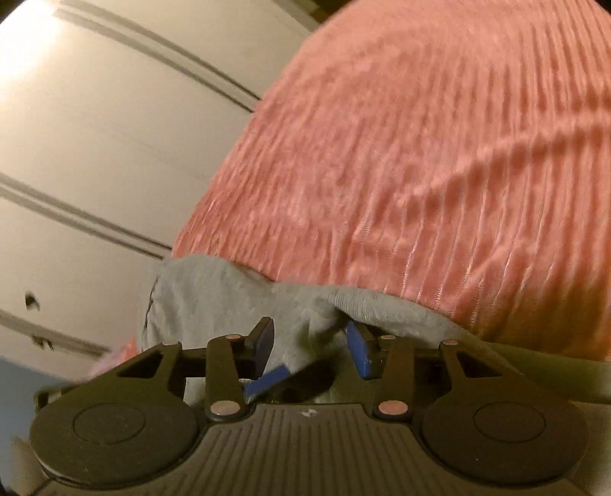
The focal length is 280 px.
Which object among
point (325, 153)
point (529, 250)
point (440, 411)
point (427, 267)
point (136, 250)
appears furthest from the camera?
point (136, 250)

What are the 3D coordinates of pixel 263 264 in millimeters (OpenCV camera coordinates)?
(-46, 5, 286)

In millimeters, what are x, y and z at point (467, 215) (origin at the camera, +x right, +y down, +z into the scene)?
(91, -25, 144)

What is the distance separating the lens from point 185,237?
0.518 meters

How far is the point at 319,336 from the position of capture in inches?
5.73

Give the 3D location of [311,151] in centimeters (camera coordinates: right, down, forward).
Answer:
(0.2, -11.2, 28.1)

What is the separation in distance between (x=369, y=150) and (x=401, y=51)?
0.423ft

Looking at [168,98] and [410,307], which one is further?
[168,98]

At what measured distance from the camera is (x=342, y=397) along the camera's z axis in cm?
13.1

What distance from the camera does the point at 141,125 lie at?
2.993 ft

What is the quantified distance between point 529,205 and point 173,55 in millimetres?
1237

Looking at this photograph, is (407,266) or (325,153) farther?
(325,153)

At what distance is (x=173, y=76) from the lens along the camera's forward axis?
0.866 m

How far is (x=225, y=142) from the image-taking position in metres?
1.123

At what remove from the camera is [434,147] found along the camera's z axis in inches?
6.64

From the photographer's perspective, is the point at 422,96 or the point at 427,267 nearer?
the point at 427,267

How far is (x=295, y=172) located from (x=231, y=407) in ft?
0.877

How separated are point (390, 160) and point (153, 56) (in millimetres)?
1147

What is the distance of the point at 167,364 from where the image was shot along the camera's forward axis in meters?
0.072

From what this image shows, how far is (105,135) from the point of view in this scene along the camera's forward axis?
846 millimetres

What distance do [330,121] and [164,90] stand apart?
101.1 cm

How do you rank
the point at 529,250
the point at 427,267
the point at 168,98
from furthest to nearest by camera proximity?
the point at 168,98 → the point at 427,267 → the point at 529,250

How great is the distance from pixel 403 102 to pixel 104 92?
1169 millimetres
